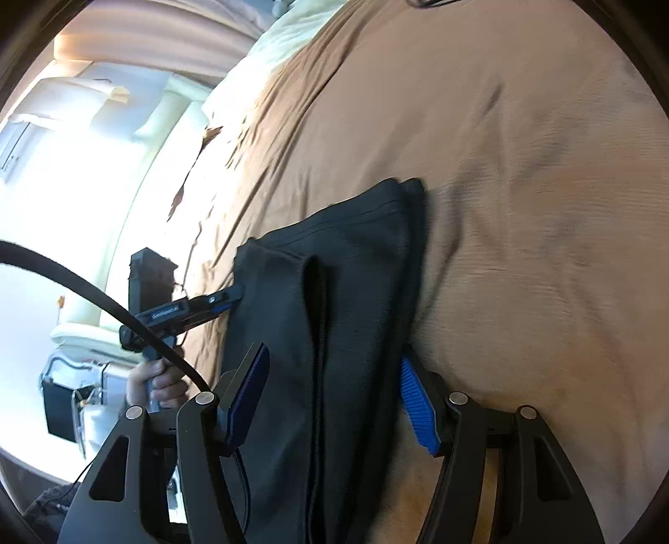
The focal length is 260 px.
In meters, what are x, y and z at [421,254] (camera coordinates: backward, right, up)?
(-0.115, 0.040, 0.014)

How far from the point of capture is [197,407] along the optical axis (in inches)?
2.75

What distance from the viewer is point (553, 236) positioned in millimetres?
67

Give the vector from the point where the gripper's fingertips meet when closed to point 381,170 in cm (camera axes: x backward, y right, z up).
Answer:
(-2.6, 3.0, 11.0)

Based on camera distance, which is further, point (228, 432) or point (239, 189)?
point (239, 189)

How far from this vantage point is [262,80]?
0.78m

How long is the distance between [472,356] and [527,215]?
0.188 ft

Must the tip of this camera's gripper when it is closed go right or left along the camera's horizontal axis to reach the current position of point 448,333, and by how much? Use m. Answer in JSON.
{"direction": "right", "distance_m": 0.045}

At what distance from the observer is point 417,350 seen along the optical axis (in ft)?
0.35

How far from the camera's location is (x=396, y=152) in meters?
0.15

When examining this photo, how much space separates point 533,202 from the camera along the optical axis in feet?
0.24

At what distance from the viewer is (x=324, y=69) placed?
355mm

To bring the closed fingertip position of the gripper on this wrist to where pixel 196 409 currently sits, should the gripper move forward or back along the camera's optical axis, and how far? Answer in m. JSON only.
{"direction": "back", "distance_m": 0.060}

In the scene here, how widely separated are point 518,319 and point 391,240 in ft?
0.23

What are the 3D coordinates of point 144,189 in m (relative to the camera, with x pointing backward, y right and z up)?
(-1.067, -0.988, 0.509)

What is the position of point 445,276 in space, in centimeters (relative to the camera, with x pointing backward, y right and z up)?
(-10.2, 4.6, 0.4)

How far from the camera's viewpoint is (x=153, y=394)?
0.729ft

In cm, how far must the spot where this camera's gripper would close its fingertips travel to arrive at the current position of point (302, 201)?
15.6

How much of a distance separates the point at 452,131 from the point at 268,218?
22.5cm

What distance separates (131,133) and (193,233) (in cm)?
95.9

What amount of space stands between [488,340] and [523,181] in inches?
2.52

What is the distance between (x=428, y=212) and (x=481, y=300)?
4.9 cm

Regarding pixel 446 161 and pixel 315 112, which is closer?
pixel 446 161

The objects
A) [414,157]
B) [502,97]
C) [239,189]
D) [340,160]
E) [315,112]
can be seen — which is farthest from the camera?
[239,189]

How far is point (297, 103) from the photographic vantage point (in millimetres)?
405

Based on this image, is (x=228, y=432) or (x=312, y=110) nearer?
(x=228, y=432)

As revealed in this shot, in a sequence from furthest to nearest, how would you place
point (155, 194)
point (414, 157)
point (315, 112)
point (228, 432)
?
point (155, 194) > point (315, 112) > point (414, 157) > point (228, 432)
